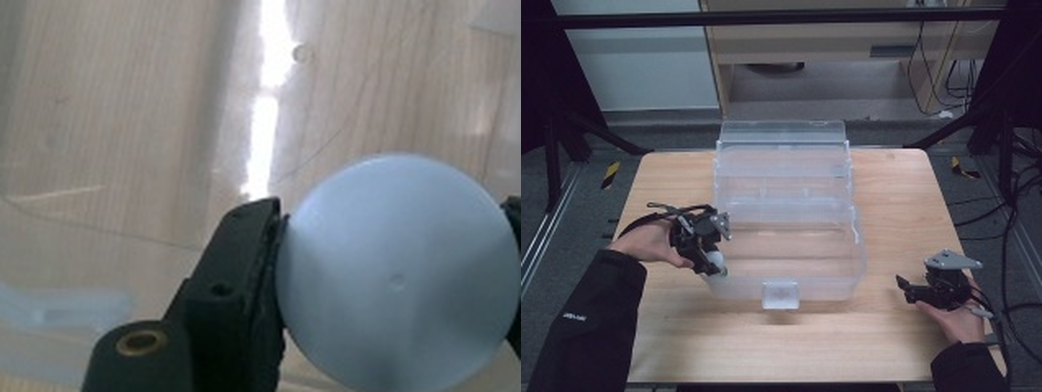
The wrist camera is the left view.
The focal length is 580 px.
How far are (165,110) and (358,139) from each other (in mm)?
66

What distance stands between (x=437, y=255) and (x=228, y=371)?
0.113ft

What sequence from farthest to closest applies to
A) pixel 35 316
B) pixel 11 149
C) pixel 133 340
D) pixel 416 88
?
pixel 11 149 → pixel 416 88 → pixel 35 316 → pixel 133 340

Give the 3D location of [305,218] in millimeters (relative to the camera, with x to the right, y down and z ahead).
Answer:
(7, 3, 88)

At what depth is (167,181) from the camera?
0.203 m

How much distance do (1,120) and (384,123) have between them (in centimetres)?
13.2

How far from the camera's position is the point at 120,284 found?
208 millimetres

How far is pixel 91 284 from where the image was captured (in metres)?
0.209

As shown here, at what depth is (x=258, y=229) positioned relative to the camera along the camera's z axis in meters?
0.092

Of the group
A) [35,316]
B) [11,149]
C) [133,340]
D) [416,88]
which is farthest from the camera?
[11,149]

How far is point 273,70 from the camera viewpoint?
194mm

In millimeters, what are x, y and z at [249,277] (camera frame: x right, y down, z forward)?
(-1, 11, 79)

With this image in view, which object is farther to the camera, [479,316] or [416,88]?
[416,88]

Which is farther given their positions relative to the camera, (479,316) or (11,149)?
(11,149)

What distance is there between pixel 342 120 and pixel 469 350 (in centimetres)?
11.9

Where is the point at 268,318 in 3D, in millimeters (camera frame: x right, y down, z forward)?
(1, 18, 84)

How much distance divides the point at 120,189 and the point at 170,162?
20mm

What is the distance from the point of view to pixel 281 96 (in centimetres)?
19.5

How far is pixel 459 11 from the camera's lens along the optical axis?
183 millimetres

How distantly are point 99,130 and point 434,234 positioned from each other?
14.9 centimetres

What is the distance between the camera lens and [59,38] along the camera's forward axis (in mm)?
206

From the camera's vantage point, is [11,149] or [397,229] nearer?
[397,229]

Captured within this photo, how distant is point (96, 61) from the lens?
20.4 centimetres
